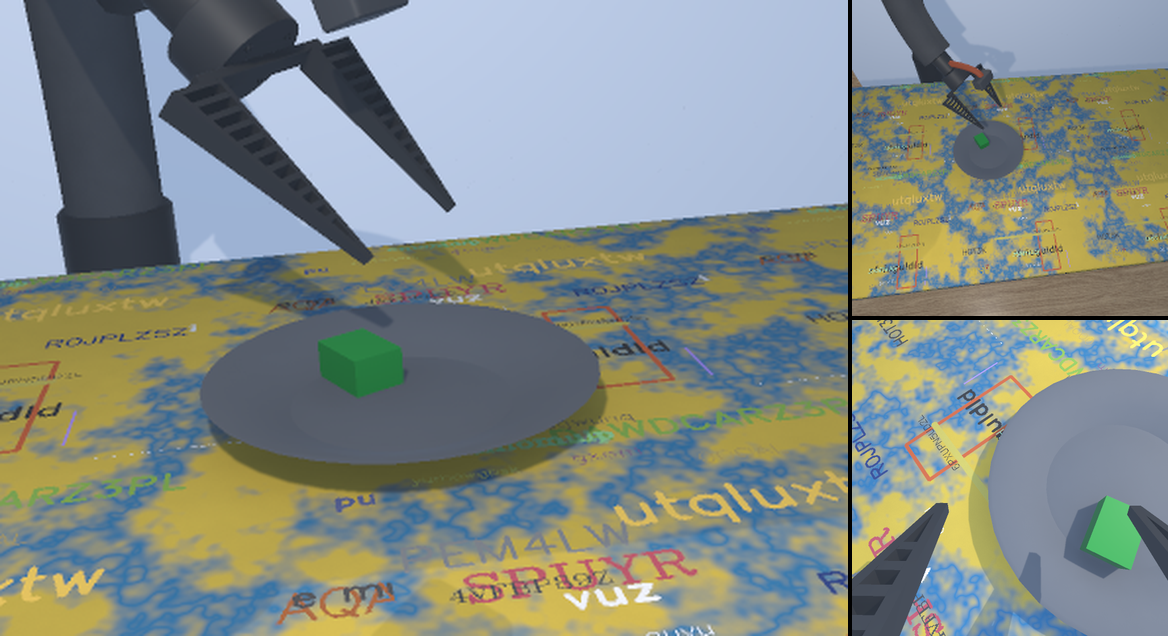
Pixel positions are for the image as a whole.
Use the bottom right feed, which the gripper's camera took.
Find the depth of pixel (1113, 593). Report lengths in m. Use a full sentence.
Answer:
Pixel (1113, 593) has a depth from the camera of 0.143 m.
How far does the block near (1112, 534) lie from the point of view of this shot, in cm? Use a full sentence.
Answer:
The depth of the block near (1112, 534) is 14.2 cm.
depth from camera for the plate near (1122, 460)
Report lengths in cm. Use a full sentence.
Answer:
Relative to the camera, the plate near (1122, 460) sits at a depth of 17.7 cm.
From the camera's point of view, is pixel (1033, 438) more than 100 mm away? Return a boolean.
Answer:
True
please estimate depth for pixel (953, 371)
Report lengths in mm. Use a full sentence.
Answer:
Pixel (953, 371) sits 220 mm from the camera.
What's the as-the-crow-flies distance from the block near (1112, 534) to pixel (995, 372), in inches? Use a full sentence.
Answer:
The block near (1112, 534) and pixel (995, 372) are 6.7 in apart.
